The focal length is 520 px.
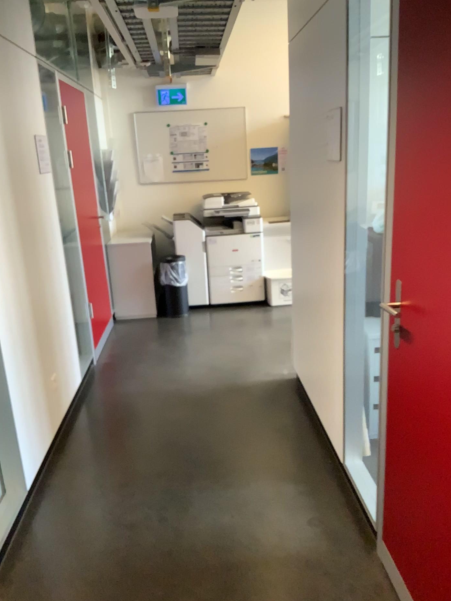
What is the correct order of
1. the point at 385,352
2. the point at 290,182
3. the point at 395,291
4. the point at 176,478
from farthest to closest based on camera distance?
1. the point at 290,182
2. the point at 176,478
3. the point at 385,352
4. the point at 395,291

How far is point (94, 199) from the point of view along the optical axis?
4.39 metres

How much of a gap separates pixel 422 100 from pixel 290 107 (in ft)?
4.58

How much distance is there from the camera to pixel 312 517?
2.26 m

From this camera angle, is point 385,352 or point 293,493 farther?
point 293,493

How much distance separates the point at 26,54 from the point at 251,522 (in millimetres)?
2626

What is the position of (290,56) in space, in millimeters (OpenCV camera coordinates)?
(326, -1216, 2589)

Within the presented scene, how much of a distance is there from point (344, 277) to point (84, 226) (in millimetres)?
2512

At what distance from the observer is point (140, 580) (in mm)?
1982

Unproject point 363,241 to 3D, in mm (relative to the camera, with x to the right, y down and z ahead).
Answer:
(586, -252, 2207)

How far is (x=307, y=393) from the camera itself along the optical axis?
3.24 metres

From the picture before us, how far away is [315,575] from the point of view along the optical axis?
1.96m

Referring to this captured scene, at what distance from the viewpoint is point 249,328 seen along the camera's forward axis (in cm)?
470

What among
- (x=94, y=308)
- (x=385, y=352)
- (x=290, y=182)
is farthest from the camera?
(x=94, y=308)

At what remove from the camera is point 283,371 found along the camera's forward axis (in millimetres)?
3777

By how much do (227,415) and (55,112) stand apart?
2185mm

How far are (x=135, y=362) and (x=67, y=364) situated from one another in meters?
0.95

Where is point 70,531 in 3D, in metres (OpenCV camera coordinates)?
(-0.67, 1.01, 2.26)

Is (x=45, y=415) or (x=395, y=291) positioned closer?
(x=395, y=291)

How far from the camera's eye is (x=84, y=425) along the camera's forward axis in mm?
3153

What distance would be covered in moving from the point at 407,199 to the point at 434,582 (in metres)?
1.12

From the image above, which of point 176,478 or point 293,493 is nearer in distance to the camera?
point 293,493

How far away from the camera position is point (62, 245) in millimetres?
3281
